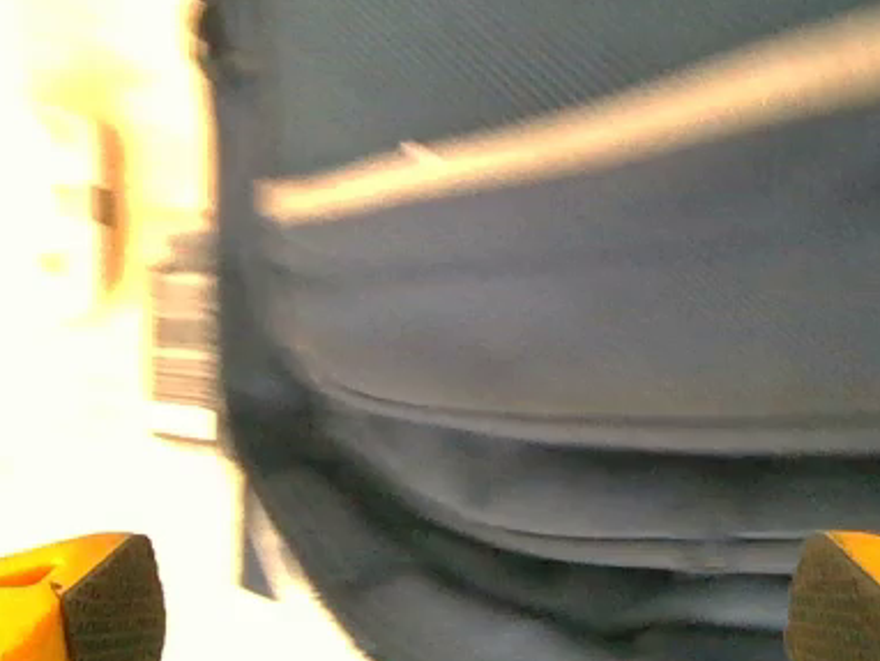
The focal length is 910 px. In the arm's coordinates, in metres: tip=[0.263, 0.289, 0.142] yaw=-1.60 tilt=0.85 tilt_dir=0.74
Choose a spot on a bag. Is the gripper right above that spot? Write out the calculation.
Bag: pixel (712, 79)
Where the gripper would land: (778, 477)
Gap right in the image: about -0.003 m
Gap up in the image: about 0.068 m
Image right, in the arm's axes = (cos(yaw), sin(yaw)) = (cos(-1.60), sin(-1.60)) = (-0.029, -1.000)
Image up, in the arm's axes = (-sin(yaw), cos(yaw)) = (1.000, -0.029)
Move = gap right * image right + gap up * image up = -0.003 * (-0.029, -1.000) + 0.068 * (1.000, -0.029) = (0.068, 0.001) m
New position = tip + move = (0.263, 0.289) + (0.068, 0.001) = (0.331, 0.290) m
Length of the move = sqrt(0.068^2 + 0.001^2) = 0.068 m
Lined up (within 0.02 m)? 0.068 >= 0.02, so no
